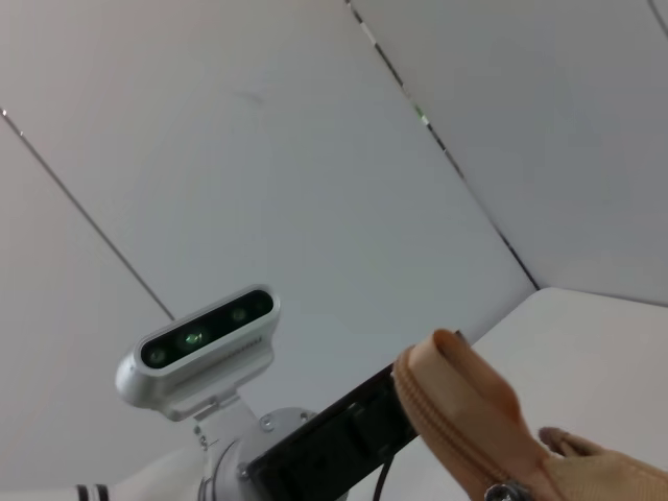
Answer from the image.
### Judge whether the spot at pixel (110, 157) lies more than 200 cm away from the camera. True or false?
False.

